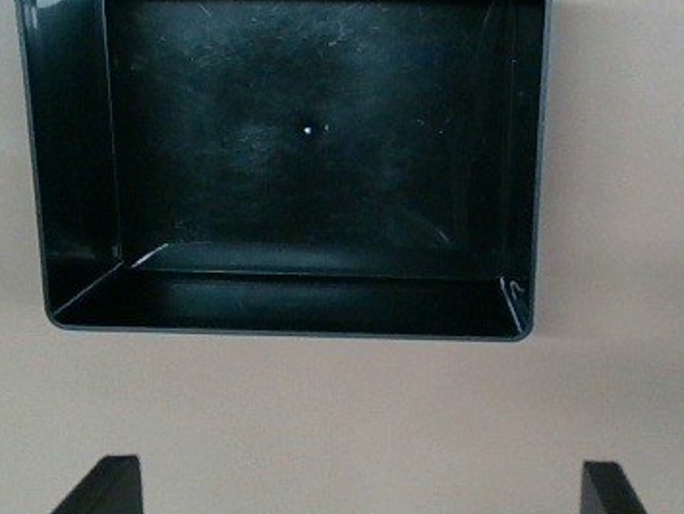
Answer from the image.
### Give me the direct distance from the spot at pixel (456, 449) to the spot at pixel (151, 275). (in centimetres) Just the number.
28.3

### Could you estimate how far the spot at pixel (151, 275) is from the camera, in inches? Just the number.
23.6

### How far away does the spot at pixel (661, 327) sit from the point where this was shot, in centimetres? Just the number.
57.1

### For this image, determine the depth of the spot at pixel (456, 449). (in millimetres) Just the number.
622

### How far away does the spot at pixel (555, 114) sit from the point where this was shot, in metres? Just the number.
0.537

